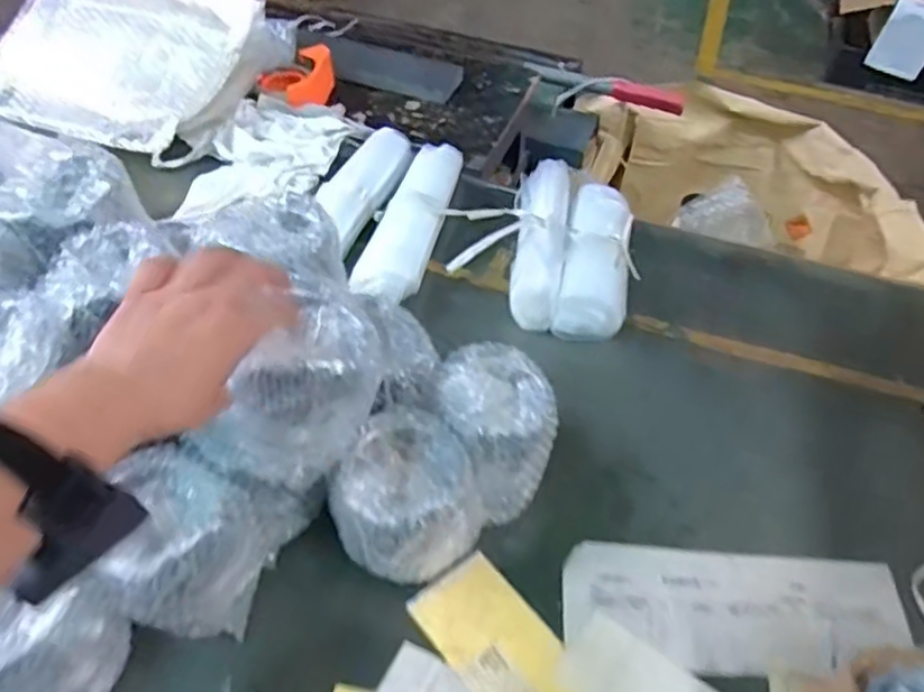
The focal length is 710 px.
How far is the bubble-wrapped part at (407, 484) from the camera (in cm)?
59.4
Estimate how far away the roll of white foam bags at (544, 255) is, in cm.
86.2
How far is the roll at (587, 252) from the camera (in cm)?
86.1
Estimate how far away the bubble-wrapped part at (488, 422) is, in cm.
65.5
